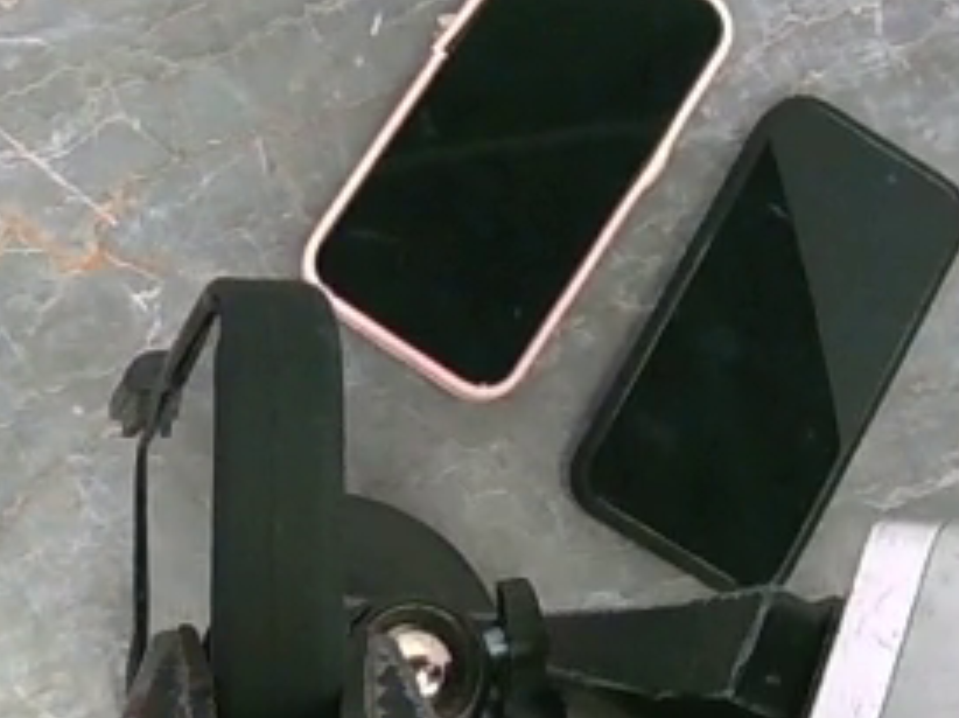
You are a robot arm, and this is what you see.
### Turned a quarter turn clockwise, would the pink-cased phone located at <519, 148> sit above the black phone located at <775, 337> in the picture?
yes

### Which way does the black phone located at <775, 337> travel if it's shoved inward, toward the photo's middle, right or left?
left

